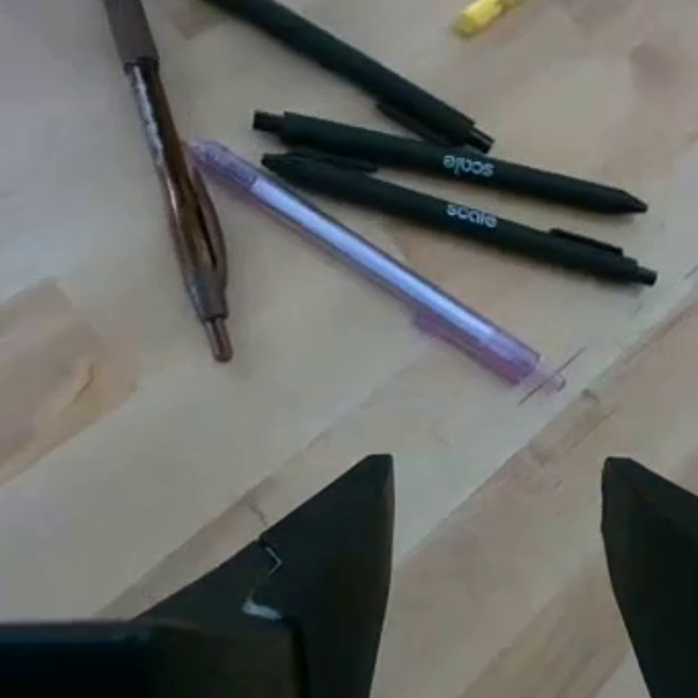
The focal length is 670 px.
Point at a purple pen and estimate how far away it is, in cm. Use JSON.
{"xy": [447, 320], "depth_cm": 22.8}
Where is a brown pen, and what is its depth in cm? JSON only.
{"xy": [193, 217], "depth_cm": 21.0}
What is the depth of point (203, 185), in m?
0.213
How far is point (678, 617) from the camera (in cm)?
7.8
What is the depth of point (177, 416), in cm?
20.0
